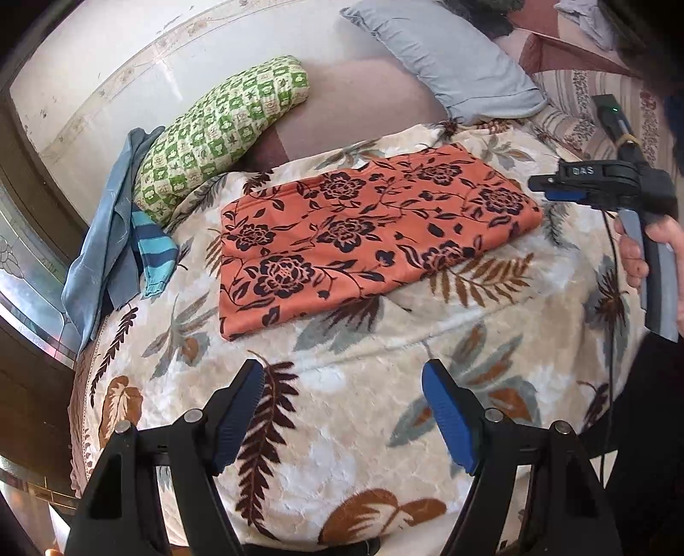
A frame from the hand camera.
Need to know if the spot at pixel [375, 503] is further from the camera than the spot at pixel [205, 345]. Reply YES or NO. NO
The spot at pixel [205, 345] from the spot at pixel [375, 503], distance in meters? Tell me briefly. Just about 0.279 m.
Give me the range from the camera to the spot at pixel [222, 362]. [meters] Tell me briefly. About 0.293 m from the camera.
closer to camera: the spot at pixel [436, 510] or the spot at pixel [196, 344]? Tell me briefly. Going with the spot at pixel [436, 510].
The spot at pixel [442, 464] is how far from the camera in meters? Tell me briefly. Roughly 0.188 m from the viewpoint.
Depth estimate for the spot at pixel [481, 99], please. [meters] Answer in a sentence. The camera is 0.421 m from the spot at pixel [481, 99].
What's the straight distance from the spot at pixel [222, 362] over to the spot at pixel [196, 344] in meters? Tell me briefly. ~0.060 m
